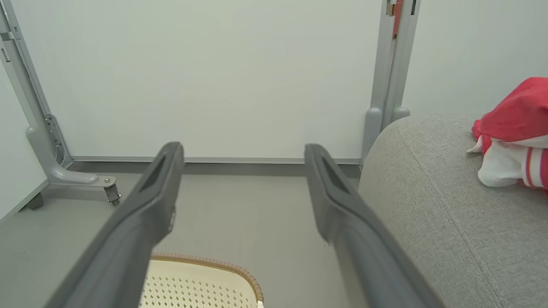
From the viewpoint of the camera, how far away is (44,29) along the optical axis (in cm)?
72.8

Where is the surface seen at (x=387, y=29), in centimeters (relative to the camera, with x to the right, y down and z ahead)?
(26.5, -29.2, 72.5)

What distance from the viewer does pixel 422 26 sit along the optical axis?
0.72 meters

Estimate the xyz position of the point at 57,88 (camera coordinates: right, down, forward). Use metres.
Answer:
(-0.649, -0.195, 0.822)

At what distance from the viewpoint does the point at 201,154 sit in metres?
0.93

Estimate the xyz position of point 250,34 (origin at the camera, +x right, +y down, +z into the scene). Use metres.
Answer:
(-0.058, -0.297, 0.733)

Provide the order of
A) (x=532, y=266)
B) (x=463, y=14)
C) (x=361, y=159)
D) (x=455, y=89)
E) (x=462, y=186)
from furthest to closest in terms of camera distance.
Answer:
(x=361, y=159) → (x=455, y=89) → (x=463, y=14) → (x=462, y=186) → (x=532, y=266)

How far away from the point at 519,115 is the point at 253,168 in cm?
77.9

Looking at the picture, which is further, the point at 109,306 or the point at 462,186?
the point at 462,186

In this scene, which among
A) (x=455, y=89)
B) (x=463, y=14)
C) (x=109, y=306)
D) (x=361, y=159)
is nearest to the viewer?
(x=109, y=306)

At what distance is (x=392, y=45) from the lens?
74.8 cm

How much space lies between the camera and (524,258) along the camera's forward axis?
293 mm

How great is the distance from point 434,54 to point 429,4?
11.9cm

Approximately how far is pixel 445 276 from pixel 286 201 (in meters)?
0.57

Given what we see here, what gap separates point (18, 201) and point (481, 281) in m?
0.97

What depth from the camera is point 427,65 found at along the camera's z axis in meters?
0.76

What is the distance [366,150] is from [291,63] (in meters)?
0.32

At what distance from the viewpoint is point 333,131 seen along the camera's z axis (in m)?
0.87

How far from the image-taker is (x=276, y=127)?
86.7 cm

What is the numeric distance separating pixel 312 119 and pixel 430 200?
0.49 m

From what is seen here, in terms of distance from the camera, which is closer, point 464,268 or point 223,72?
point 464,268

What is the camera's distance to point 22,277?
2.170 ft

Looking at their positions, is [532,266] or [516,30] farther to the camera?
[516,30]
